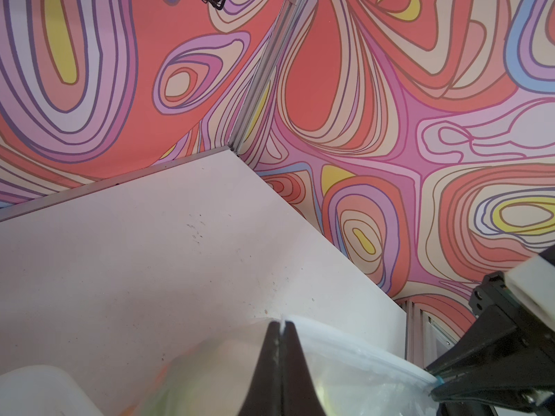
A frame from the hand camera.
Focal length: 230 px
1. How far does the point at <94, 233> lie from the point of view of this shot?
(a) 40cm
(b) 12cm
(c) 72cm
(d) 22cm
a
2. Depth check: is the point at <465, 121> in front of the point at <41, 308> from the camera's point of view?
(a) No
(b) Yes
a
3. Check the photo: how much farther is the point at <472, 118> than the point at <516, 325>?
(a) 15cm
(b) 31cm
b
